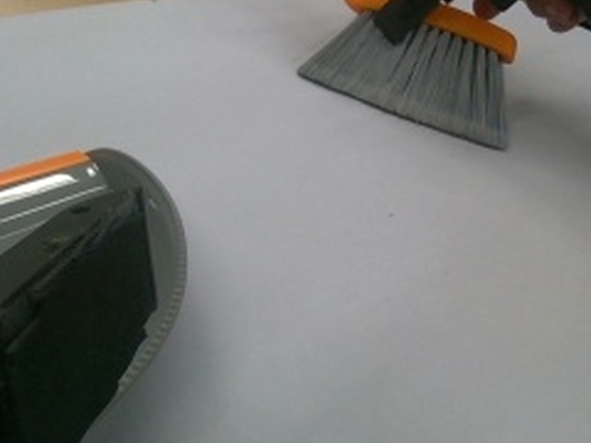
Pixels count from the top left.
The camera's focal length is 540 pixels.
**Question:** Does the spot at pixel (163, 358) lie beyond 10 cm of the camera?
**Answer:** Yes

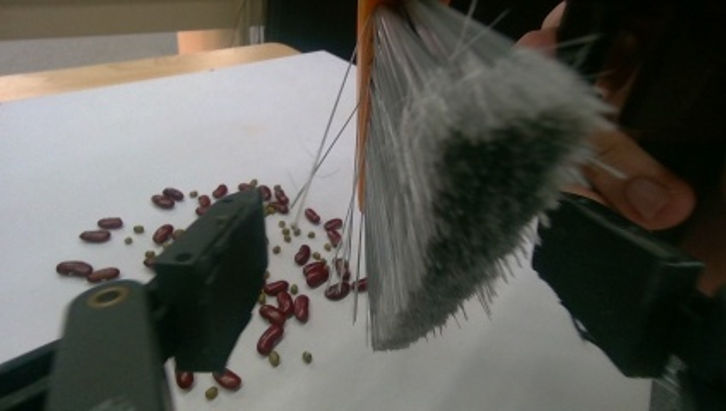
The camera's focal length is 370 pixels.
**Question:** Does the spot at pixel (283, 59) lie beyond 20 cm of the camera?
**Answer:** Yes

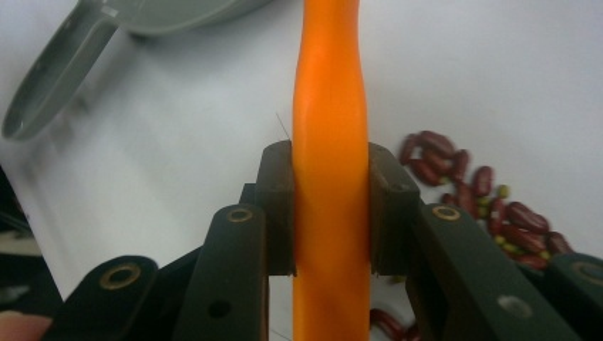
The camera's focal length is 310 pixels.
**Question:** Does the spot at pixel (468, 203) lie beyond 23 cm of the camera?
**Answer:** No

